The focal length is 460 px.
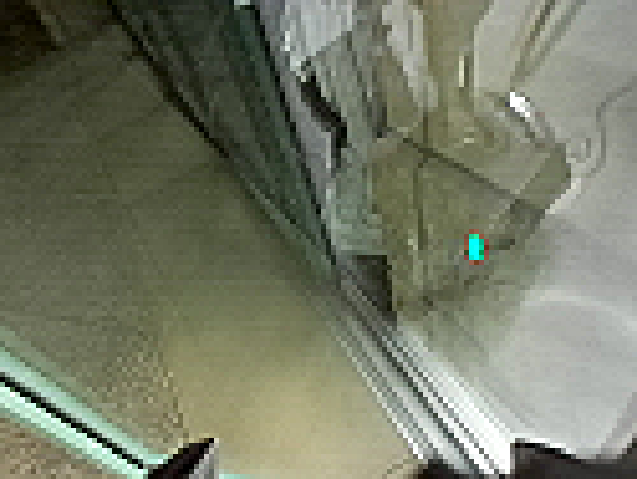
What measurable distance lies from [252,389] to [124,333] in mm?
381

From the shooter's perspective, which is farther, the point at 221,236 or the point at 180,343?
the point at 221,236

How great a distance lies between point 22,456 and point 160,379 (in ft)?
1.47

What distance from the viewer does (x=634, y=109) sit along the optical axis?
271mm

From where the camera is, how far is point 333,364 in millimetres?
1277

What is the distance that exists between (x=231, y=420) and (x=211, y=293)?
1.313ft

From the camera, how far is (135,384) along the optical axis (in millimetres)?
1191

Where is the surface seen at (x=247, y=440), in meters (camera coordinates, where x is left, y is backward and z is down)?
(0.189, -1.216, 0.535)

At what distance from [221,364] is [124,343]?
0.890ft

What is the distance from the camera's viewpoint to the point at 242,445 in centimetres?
122.5

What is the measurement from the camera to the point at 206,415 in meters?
1.27

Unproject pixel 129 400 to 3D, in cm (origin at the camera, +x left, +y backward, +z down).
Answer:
(50.0, -120.6, 42.6)

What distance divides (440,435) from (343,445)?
0.770 ft

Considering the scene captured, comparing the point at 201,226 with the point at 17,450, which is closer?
the point at 17,450

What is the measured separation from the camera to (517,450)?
0.384 ft

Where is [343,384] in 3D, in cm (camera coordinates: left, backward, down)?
(-6.7, -122.7, 38.7)

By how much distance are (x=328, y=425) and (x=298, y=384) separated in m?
0.14

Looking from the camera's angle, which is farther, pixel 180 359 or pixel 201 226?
pixel 201 226

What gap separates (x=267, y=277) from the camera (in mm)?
1526

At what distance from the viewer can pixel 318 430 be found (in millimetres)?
1177

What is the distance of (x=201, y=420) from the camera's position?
1277 mm
